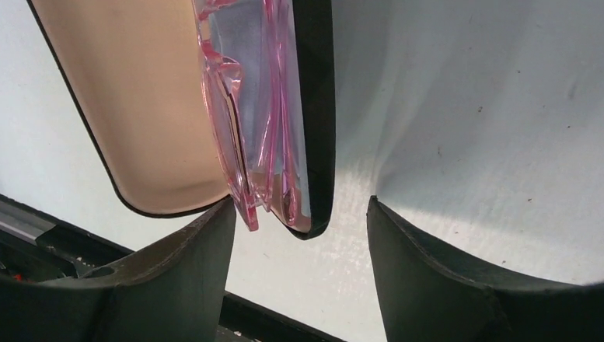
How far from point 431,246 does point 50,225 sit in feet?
1.035

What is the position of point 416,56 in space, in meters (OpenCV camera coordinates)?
(0.042, -0.042, 0.121)

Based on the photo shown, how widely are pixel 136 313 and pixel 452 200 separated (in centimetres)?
12.5

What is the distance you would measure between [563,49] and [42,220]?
36.1 cm

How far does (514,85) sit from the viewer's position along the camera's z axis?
114 mm

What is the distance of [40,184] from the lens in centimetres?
25.8

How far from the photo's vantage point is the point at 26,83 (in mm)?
206

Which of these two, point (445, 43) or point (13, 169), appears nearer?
point (445, 43)

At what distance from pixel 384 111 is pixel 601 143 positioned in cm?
7.4

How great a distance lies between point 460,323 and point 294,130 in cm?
7.4

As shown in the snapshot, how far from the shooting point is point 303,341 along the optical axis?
23.4 centimetres

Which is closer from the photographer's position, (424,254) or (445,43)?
(424,254)

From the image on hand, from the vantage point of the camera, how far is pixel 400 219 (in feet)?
0.382

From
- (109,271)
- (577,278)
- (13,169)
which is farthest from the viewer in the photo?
(13,169)

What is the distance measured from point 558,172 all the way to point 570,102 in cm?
2.7

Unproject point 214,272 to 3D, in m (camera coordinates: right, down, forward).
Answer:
(-0.029, 0.034, 0.113)

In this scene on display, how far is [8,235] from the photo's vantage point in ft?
1.007

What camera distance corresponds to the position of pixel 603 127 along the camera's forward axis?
0.362 feet

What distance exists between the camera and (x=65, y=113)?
0.678 feet

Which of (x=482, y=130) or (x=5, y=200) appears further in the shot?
(x=5, y=200)

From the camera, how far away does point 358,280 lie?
0.184 m

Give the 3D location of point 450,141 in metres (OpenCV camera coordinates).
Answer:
(0.058, -0.011, 0.131)

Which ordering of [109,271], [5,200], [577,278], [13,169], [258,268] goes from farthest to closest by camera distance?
[5,200]
[13,169]
[258,268]
[577,278]
[109,271]
